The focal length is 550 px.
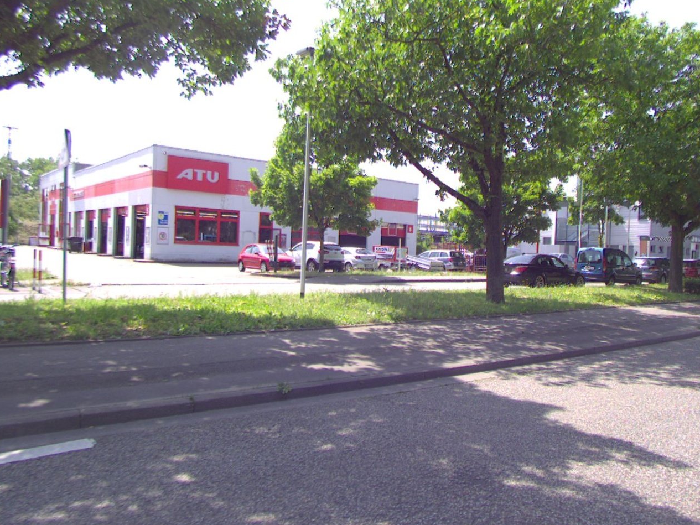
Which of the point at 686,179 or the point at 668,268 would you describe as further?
the point at 668,268

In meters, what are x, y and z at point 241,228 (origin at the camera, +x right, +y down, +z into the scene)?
(-7.42, -2.28, 37.98)

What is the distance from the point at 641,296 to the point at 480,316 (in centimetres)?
857

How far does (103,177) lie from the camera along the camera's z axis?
43225mm

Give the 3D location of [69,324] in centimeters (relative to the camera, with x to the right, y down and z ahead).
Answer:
(-417, 89, 832)

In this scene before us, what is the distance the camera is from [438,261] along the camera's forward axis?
32.0 metres

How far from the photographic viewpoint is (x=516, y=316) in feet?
40.5

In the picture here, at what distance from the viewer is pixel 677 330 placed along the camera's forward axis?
11611 mm

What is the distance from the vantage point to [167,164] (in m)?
34.5

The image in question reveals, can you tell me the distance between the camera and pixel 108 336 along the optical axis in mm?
7986

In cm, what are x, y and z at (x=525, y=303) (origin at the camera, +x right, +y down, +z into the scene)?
(460, 104, 1426)

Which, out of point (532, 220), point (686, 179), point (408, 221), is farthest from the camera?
point (408, 221)

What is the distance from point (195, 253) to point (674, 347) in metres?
30.7

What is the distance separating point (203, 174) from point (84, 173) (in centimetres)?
1812

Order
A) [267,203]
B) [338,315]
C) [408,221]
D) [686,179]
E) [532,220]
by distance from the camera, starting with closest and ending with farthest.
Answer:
1. [338,315]
2. [686,179]
3. [267,203]
4. [532,220]
5. [408,221]

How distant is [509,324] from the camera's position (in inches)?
437

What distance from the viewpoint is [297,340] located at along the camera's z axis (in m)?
8.56

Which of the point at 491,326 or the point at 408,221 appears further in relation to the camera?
the point at 408,221

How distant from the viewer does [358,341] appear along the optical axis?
28.4ft

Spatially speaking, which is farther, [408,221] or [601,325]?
[408,221]

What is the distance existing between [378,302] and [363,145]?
4.01m

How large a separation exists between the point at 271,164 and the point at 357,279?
6.00 m

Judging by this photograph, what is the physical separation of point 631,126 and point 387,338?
45.7 feet
